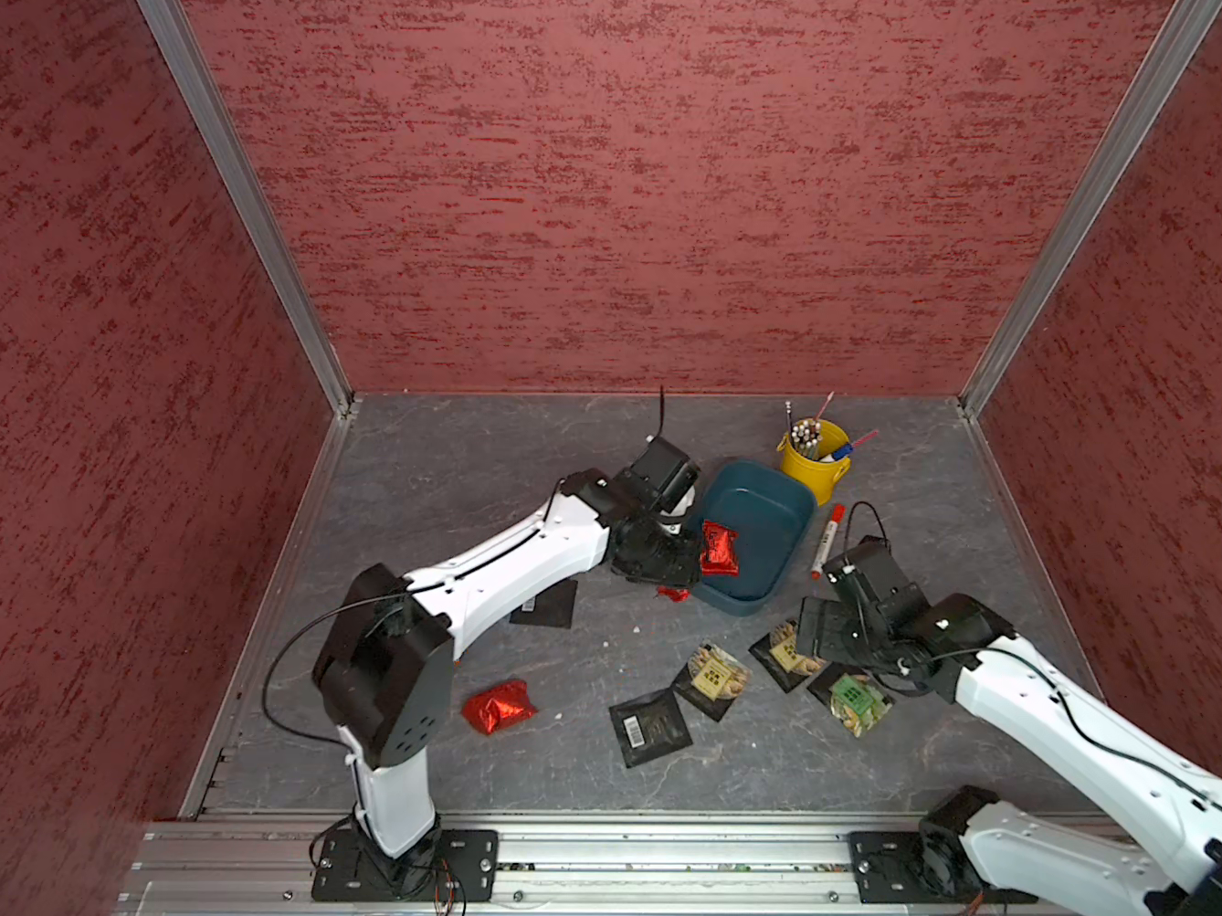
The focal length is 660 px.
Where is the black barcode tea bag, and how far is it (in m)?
(648, 726), 0.858 m
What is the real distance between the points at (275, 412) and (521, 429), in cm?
39.3
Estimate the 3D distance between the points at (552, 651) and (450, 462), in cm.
39.5
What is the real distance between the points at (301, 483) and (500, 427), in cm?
35.5
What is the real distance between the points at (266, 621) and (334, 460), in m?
0.296
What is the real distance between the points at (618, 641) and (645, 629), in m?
0.042
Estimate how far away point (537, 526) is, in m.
0.564
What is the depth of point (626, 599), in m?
0.977
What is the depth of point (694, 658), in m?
0.917
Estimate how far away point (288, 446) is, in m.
1.094
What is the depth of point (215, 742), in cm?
89.2
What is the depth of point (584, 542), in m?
0.594
